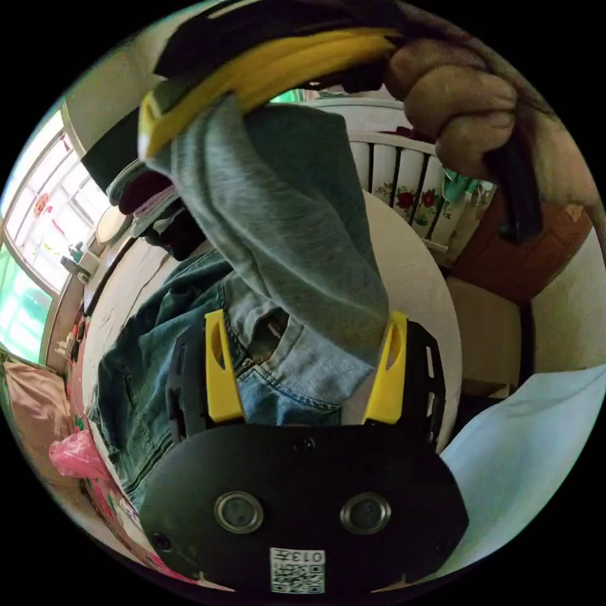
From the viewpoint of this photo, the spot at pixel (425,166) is 53.8 centimetres away.
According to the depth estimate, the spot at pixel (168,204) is 27.4 centimetres from the camera.
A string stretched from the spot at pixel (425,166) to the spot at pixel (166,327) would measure 107.4 centimetres.
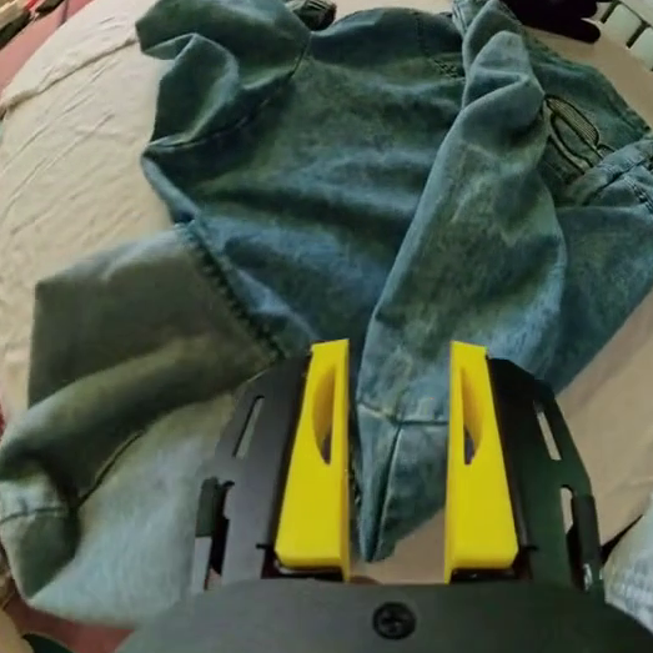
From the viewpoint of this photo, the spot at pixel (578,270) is 25.3 centimetres away.
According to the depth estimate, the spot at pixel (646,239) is 25.5 centimetres from the camera.
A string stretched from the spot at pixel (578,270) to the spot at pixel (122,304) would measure 35.1 centimetres.
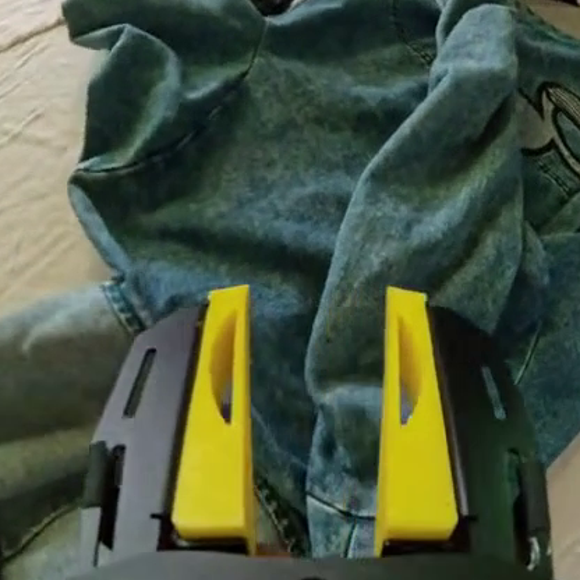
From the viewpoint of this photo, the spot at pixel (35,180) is 28.6 centimetres away.
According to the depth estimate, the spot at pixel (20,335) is 17.7 centimetres from the camera.
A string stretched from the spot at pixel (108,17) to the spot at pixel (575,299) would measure 44.7 centimetres.
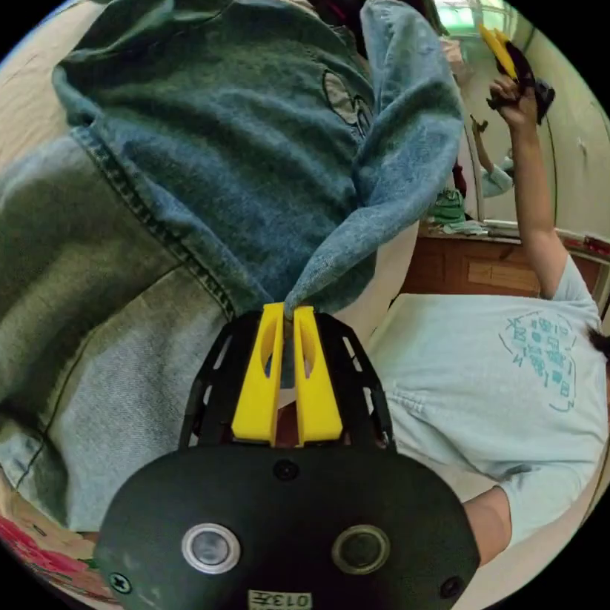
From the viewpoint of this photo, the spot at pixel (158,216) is 9.2 centimetres away.
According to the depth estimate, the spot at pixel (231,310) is 15.0 centimetres from the camera.
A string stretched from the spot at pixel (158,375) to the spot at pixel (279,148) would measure 23.0 centimetres.
